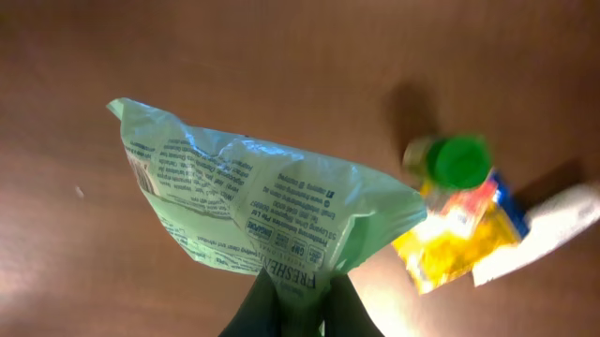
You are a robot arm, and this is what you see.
The estimated length of the green-lidded jar at <451, 159> is 4 inches.
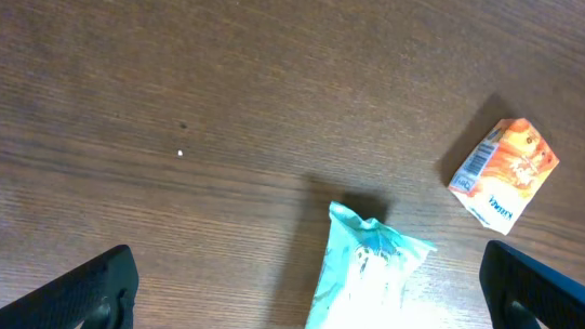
The estimated length of the packet at <501, 175> is 3 inches.
